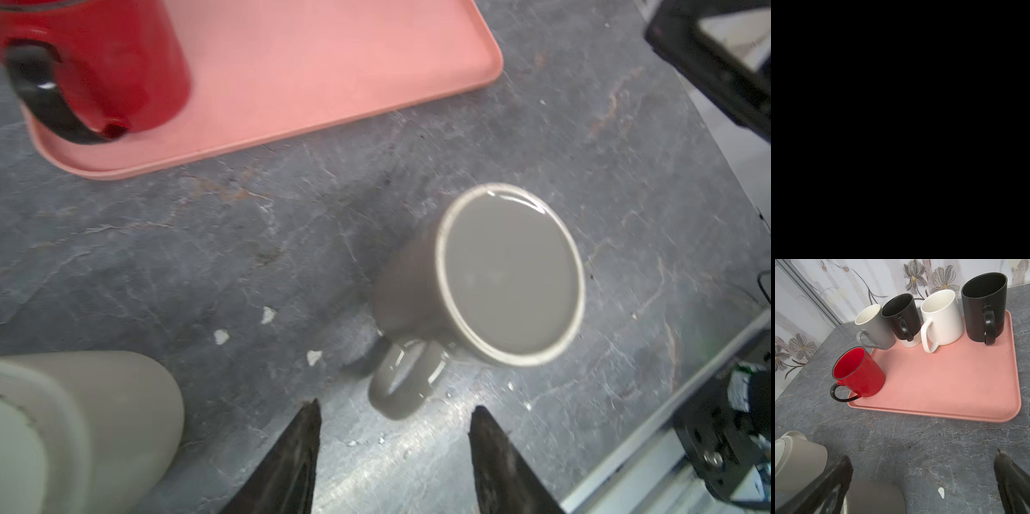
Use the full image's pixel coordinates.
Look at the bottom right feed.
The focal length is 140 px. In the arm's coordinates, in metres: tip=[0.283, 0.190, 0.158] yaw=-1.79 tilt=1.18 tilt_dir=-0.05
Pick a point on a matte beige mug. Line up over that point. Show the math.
Matte beige mug: at (787, 462)
Going straight down, the gripper lands at: (962, 485)
Gap right in the image ≈ -0.277 m
Gap up in the image ≈ 0.038 m
Image right, in the arm's axes = (cos(yaw), sin(yaw)) = (cos(-1.79), sin(-1.79)) = (-0.217, -0.976)
Image up, in the arm's axes = (-sin(yaw), cos(yaw)) = (0.976, -0.217)
Move = gap right × image right + gap up × image up = -0.277 × (-0.217, -0.976) + 0.038 × (0.976, -0.217) = (0.097, 0.262) m
Target = tip + move = (0.283, 0.190) + (0.097, 0.262) = (0.380, 0.452) m
Distance to move = √(0.097² + 0.262²) = 0.279 m
Lined up before moving (within 0.02 m)? 0.279 ≥ 0.02, so no
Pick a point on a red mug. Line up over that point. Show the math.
Red mug: at (859, 373)
Going straight down, the gripper lands at: (962, 485)
Gap right in the image ≈ -0.165 m
Gap up in the image ≈ 0.184 m
Image right, in the arm's axes = (cos(yaw), sin(yaw)) = (cos(-1.79), sin(-1.79)) = (-0.217, -0.976)
Image up, in the arm's axes = (-sin(yaw), cos(yaw)) = (0.976, -0.217)
Move = gap right × image right + gap up × image up = -0.165 × (-0.217, -0.976) + 0.184 × (0.976, -0.217) = (0.215, 0.121) m
Target = tip + move = (0.283, 0.190) + (0.215, 0.121) = (0.498, 0.311) m
Distance to move = √(0.215² + 0.121²) = 0.247 m
Lined up before moving (within 0.02 m)? 0.247 ≥ 0.02, so no
